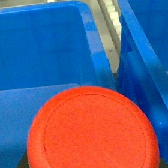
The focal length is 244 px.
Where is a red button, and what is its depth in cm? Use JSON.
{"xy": [93, 148], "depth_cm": 6.3}
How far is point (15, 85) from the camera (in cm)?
43.2
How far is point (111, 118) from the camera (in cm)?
6.7
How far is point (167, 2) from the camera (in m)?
0.35
